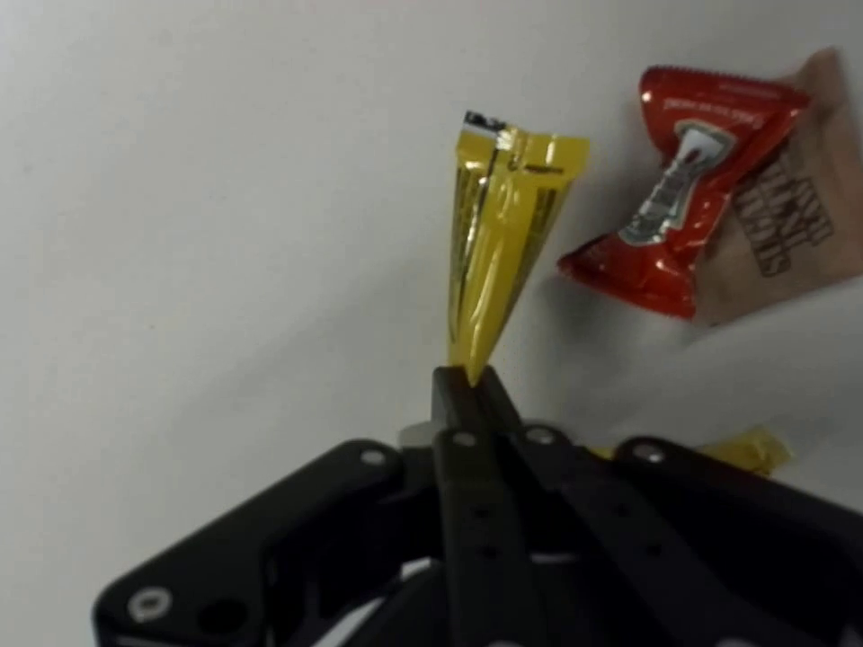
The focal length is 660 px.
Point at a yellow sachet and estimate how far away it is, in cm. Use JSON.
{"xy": [519, 167], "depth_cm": 14.0}
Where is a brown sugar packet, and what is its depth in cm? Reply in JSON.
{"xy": [798, 239], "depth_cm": 18.4}
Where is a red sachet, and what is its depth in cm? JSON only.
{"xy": [718, 115], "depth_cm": 16.7}
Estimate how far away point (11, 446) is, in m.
0.243
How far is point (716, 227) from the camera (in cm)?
18.7
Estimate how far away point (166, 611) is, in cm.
8.5
